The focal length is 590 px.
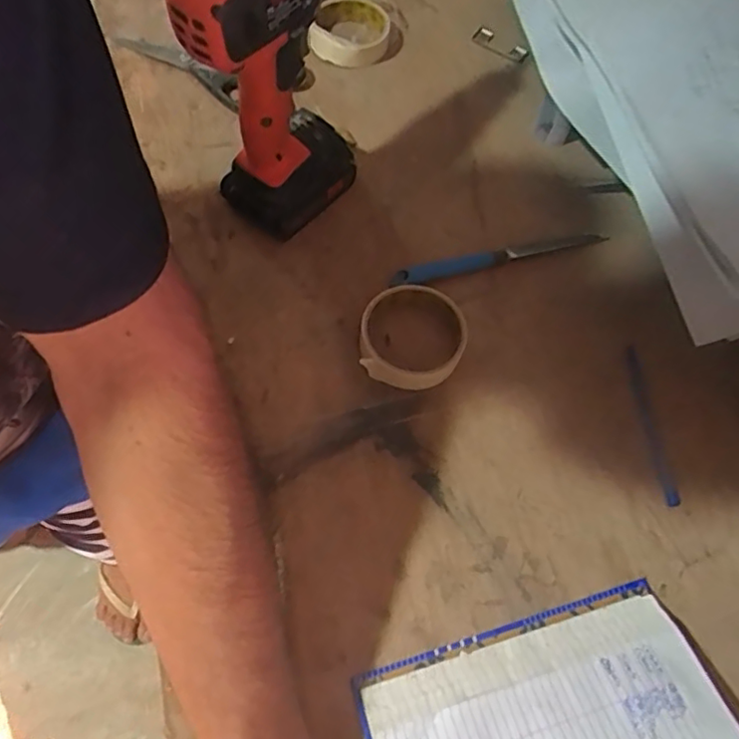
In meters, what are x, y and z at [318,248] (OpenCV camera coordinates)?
(-0.046, -0.108, 0.522)

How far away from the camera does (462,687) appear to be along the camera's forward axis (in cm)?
36.6

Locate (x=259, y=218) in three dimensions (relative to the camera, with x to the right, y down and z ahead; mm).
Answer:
(-99, -136, 529)

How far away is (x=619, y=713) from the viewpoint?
35.3cm

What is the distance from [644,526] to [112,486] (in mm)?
364

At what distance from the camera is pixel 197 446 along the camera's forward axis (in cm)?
24.8

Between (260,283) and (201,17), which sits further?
(260,283)

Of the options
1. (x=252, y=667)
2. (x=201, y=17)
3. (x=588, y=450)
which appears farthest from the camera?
(x=588, y=450)

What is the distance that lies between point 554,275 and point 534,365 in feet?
0.306

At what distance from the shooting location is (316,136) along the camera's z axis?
515mm

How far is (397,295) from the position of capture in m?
0.489

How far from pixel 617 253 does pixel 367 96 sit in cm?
30.6

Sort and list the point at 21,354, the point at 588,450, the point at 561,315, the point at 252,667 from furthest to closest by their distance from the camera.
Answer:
the point at 561,315, the point at 588,450, the point at 21,354, the point at 252,667

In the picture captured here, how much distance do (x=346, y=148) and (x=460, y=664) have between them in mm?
432

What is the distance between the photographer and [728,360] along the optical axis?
1.536 ft

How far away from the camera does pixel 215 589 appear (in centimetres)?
26.9

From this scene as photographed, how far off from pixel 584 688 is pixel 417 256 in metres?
0.353

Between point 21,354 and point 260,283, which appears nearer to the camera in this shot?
point 21,354

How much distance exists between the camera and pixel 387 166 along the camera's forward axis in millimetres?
578

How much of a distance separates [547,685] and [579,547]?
97mm

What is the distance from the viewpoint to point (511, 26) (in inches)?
24.42

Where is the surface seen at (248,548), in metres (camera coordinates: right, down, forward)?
(-0.057, 0.084, 0.275)

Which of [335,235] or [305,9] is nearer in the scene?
[305,9]
